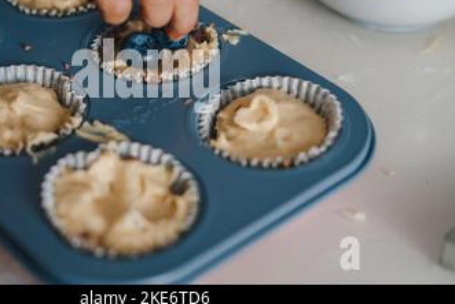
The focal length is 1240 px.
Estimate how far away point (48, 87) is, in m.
0.63
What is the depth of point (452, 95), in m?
0.65
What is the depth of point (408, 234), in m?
0.57
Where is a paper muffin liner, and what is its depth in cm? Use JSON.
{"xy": [121, 152], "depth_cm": 57.3}
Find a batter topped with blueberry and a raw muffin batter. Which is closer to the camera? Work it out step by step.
Batter topped with blueberry: pixel (157, 51), depth ≈ 63.4 cm
Raw muffin batter: pixel (123, 204), depth ≈ 55.3 cm
Depths: 55.3 < 63.4
Closer: raw muffin batter
